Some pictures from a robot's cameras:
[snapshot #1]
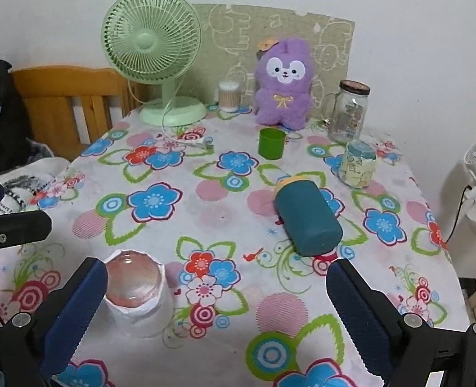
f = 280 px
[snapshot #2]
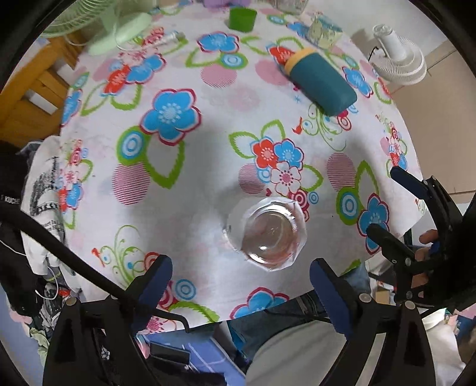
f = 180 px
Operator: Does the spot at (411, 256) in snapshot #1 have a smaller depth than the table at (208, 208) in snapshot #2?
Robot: No.
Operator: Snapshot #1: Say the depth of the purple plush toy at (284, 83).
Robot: 59.8 cm.
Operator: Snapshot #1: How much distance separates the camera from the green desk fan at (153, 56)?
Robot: 49.2 cm.
